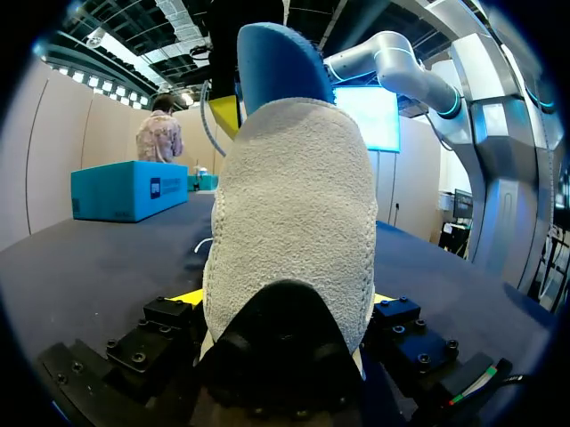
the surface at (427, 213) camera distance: 2.147 m.
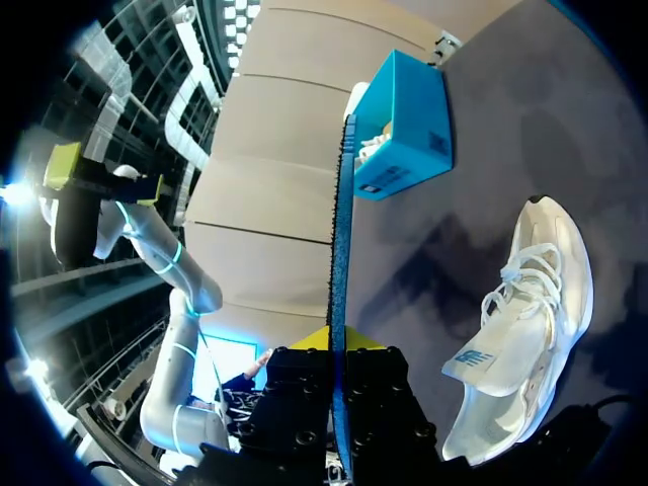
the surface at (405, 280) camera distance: 0.466 m.
